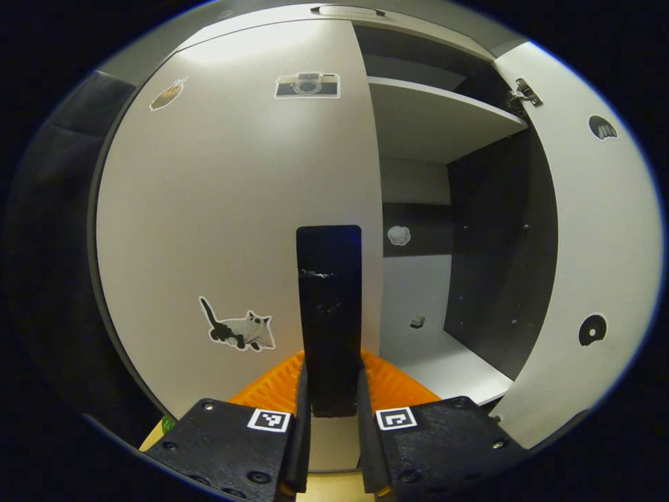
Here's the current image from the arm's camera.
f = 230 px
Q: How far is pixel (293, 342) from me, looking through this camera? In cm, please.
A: around 14.0 centimetres
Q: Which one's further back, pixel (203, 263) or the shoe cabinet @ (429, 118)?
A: the shoe cabinet @ (429, 118)
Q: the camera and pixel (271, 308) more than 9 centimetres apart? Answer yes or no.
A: yes
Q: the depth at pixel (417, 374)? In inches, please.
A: around 12.5 inches
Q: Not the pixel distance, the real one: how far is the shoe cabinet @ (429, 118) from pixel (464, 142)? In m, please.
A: around 0.110 metres
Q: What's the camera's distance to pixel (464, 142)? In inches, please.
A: around 11.5 inches
